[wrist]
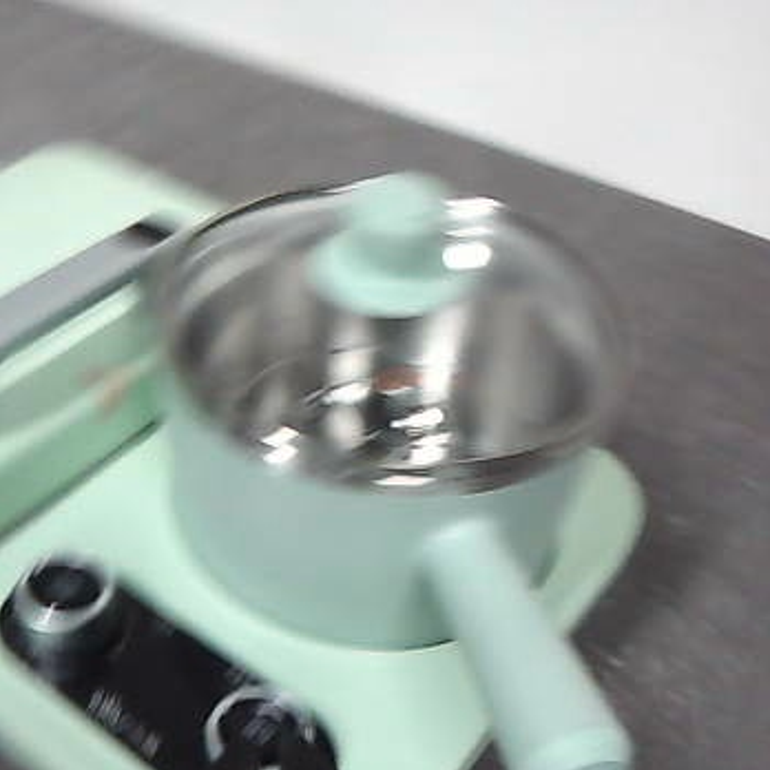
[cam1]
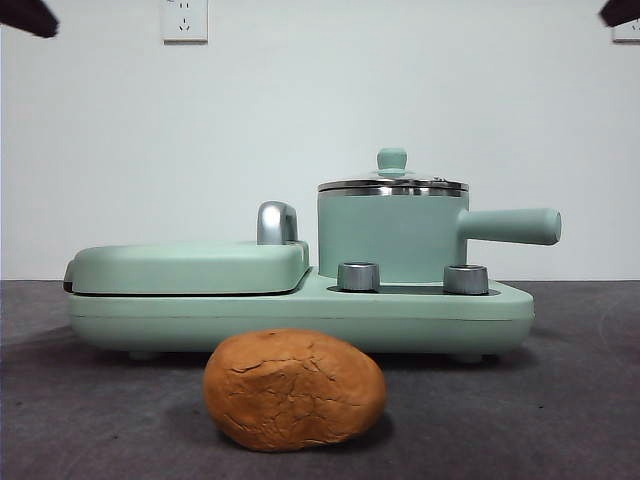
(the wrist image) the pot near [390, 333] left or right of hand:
right
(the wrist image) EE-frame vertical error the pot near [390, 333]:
up: 0.7 centimeters
